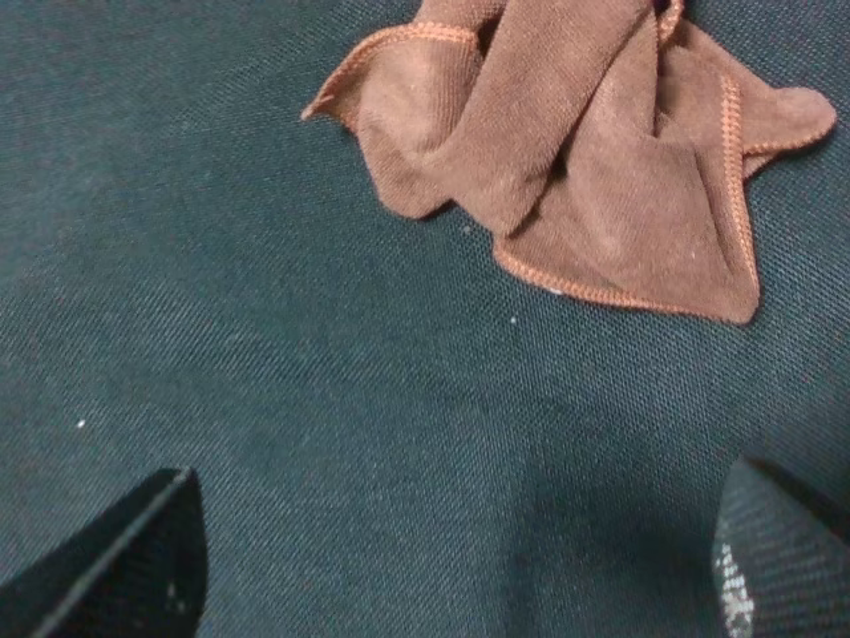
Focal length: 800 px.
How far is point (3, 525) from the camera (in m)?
0.327
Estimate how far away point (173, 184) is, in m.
0.315
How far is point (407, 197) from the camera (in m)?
0.295
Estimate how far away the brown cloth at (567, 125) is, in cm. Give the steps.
Actual size ≈ 14.2 cm
Edge pixels: (363, 39), (745, 201)
Size in pixels = sqrt((745 - 363)^2 + (201 - 39)^2) = 415 px
Depth = focal length * actual size / size in pixels = 800 * 14.2 / 415 = 27.4 cm
